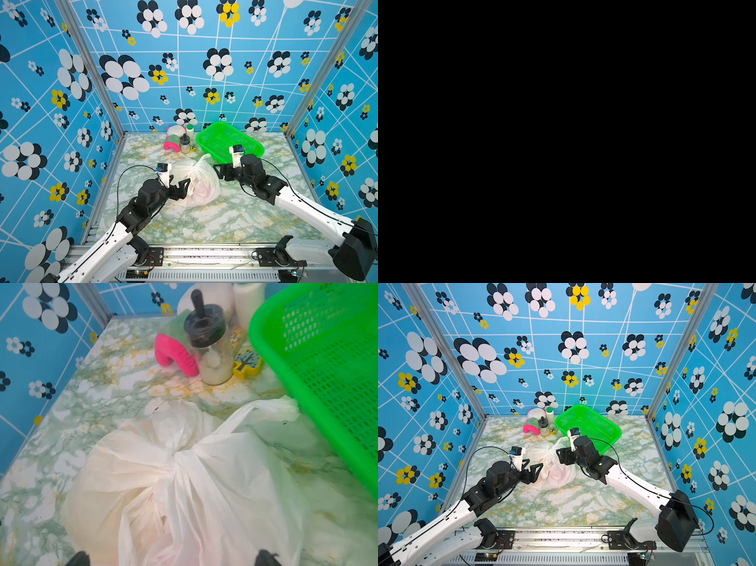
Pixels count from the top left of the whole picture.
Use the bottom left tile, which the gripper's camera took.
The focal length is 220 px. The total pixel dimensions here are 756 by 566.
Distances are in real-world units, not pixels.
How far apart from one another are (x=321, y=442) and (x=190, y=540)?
22.1cm

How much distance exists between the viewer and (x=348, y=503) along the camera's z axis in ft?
0.906

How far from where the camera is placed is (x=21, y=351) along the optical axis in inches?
21.07

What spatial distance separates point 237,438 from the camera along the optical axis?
0.246m

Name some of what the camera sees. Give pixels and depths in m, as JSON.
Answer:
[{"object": "knot", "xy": [173, 464], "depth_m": 0.244}]

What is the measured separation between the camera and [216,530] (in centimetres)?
21.2

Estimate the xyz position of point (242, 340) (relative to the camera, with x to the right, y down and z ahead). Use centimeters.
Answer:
(10.1, -15.1, 45.3)

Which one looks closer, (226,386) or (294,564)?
(294,564)

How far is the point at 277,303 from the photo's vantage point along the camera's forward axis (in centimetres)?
33.9

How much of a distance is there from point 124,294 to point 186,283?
0.675 ft

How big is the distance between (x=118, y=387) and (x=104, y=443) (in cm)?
25.8

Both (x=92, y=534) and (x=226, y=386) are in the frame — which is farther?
(x=226, y=386)

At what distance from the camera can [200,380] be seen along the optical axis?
440mm

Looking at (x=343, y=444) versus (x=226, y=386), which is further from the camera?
(x=226, y=386)

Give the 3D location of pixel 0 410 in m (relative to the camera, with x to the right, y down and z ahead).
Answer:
(-0.475, -0.032, 0.507)

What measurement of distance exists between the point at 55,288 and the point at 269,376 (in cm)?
60.5

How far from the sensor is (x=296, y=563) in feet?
0.748

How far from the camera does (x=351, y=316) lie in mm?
388
